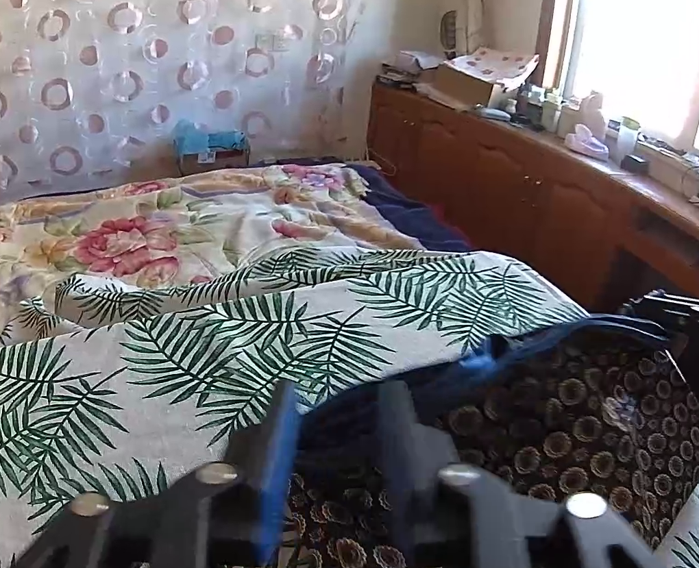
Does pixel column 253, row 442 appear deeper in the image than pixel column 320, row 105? no
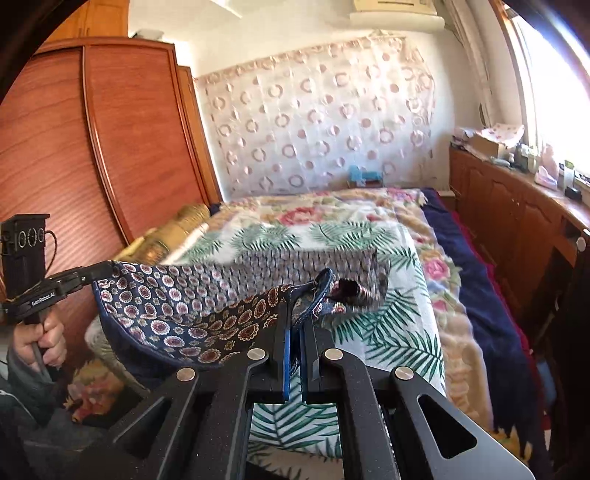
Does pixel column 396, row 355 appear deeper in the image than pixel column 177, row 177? no
